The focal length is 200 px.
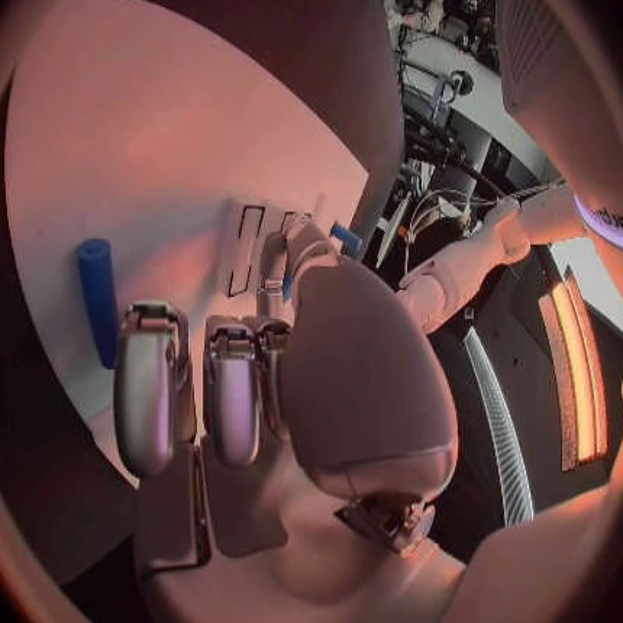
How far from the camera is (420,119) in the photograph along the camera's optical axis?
0.467 meters

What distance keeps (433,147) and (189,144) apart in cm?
68.7

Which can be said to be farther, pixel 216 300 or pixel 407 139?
pixel 407 139

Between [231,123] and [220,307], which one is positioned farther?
[220,307]

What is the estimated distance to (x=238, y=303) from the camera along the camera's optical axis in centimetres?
16.4

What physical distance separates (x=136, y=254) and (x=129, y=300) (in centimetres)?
2.1

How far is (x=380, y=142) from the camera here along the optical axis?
284 millimetres

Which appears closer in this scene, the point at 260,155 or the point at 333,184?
the point at 260,155

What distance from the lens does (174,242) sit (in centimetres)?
8.6

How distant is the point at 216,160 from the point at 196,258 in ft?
0.160

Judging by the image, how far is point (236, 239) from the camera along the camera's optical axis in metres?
0.113

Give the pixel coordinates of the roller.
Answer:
(96, 299)

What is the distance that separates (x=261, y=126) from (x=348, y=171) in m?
0.170

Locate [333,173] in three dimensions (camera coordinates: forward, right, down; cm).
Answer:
(20.1, 2.7, -12.7)

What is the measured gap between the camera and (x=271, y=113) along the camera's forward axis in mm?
96

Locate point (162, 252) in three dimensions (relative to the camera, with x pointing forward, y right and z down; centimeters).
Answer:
(8.2, -7.8, -2.4)

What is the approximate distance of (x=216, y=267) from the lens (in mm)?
122

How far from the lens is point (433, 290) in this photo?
1.159 ft
